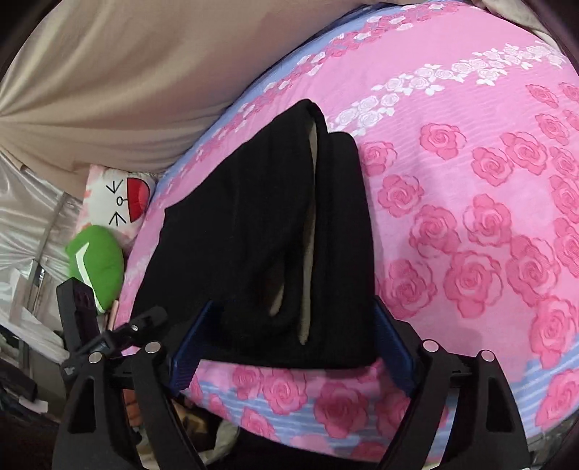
> How much more distant from the viewpoint is the point at (308,54) than the point at (469,298), in cm? Number only.
29.8
> Estimate the camera's range to the point at (256,413). Measure in cm. Number only.
12.4
> the depth at the point at (420,270), in cm? Number only.
10.6
